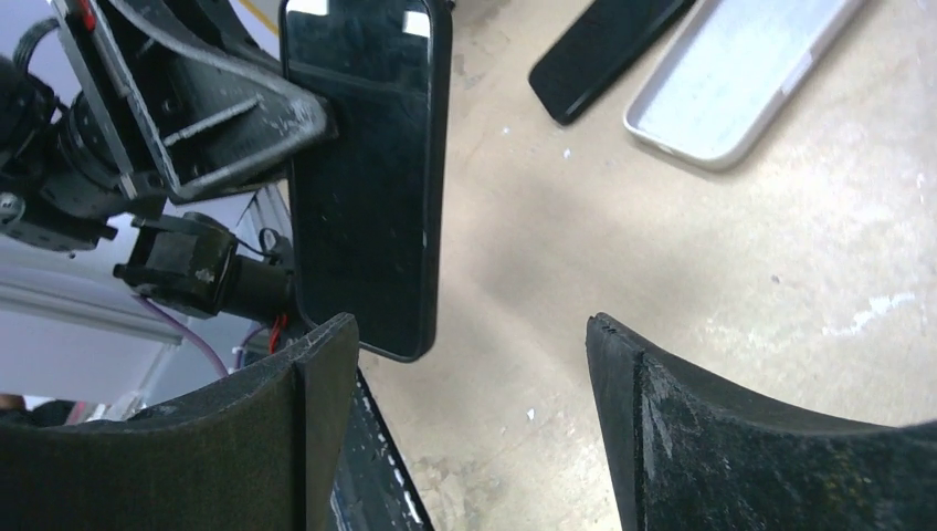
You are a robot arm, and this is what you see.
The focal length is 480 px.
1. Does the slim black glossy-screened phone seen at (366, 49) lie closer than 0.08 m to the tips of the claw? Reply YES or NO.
NO
